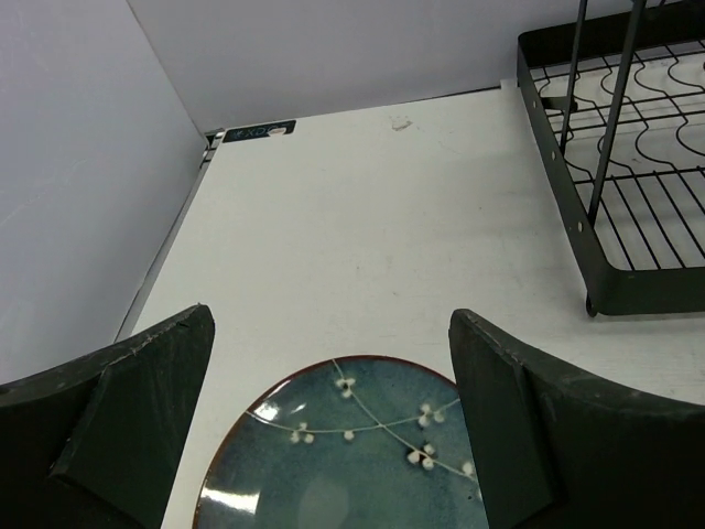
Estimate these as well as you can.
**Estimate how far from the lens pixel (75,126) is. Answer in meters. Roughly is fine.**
The camera is 0.45 m from pixel (75,126).

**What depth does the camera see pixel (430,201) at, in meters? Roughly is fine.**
About 0.46 m.

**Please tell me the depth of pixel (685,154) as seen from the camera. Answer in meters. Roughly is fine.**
Estimated at 0.41 m.

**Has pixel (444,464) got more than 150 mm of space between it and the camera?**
Yes

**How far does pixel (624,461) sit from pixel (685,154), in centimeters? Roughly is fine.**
Best guess: 48 cm.

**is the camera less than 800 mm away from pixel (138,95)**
Yes

